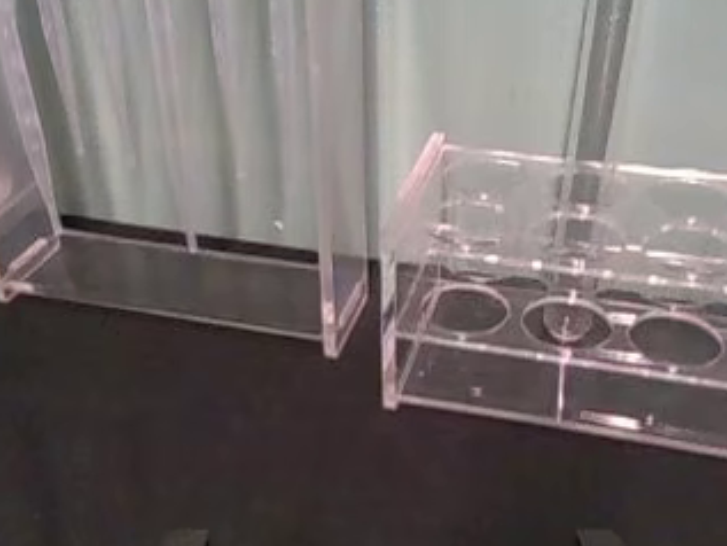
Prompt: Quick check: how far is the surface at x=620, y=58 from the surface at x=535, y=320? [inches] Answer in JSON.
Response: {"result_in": 4.0}

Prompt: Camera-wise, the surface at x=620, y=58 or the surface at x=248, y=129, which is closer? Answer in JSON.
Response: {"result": "surface at x=620, y=58"}

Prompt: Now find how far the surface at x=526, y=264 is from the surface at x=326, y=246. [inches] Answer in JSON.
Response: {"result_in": 3.1}

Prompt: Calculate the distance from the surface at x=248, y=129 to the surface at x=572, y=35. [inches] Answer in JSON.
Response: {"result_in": 5.5}

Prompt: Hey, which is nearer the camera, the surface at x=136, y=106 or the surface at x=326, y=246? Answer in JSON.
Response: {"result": "surface at x=326, y=246"}

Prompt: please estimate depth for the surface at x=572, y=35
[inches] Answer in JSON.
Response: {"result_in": 13.0}

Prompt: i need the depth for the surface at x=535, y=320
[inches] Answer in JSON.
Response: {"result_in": 13.7}

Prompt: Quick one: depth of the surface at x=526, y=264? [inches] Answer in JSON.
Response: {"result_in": 13.9}

